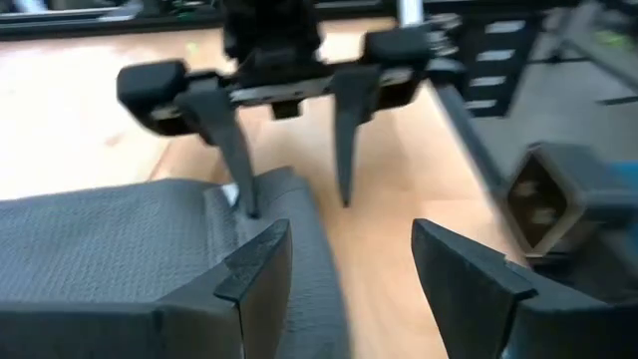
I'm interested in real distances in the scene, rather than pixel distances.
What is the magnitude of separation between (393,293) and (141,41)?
1.737ft

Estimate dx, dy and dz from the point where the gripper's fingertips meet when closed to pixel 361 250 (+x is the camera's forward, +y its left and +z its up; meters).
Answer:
(0.072, -0.012, -0.019)

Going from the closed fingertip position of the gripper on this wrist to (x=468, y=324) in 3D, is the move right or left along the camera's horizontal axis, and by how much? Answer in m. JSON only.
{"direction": "right", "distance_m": 0.023}

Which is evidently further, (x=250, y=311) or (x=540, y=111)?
(x=540, y=111)

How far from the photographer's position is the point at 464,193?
211 millimetres

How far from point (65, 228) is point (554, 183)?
0.278m

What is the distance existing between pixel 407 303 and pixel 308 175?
113 mm

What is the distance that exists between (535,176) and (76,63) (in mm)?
543

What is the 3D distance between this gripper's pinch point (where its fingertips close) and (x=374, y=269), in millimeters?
70

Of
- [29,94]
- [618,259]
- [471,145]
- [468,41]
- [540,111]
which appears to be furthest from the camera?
[540,111]

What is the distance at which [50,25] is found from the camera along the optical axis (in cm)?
50.5

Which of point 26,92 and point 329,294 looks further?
point 26,92

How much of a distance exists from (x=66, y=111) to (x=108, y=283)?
254mm

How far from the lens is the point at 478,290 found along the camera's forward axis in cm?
6.8

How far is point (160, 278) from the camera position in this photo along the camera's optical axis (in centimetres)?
17.4

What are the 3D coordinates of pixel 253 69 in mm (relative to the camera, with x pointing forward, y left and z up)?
(200, 42, 70)

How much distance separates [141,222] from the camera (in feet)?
0.675

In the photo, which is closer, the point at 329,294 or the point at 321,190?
the point at 329,294

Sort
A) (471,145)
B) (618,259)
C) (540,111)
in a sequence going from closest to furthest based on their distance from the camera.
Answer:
1. (618,259)
2. (471,145)
3. (540,111)

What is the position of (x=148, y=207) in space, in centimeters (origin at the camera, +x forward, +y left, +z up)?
(21.6, 11.7, -1.7)

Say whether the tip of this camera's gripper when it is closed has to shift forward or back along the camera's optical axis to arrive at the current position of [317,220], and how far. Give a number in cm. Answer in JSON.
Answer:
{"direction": "forward", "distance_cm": 8.5}

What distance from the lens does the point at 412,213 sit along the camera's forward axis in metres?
0.200

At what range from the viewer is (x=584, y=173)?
0.141 metres

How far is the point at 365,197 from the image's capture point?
0.699ft

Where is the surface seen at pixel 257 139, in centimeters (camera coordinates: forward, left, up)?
(27.2, 5.4, 3.6)

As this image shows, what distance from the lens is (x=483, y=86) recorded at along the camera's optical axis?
1.813 feet

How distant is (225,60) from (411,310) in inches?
14.76
